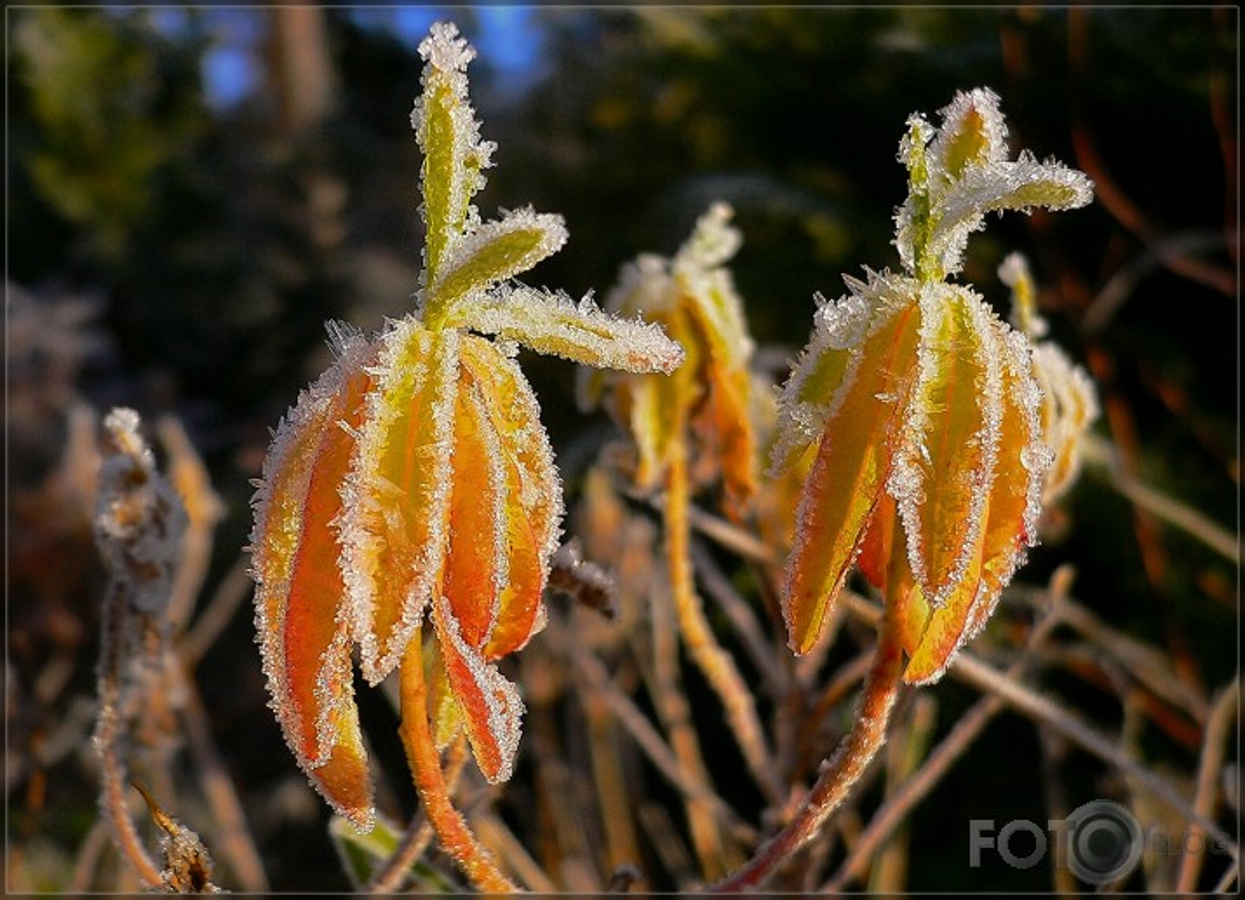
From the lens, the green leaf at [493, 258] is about 0.166m away.
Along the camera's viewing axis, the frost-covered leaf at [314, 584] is 0.166m out.
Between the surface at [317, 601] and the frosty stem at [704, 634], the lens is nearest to the surface at [317, 601].
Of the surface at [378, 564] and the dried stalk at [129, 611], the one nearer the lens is the surface at [378, 564].
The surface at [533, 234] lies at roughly 0.165m from the camera.
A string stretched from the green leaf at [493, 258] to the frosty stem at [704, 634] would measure 0.091m.
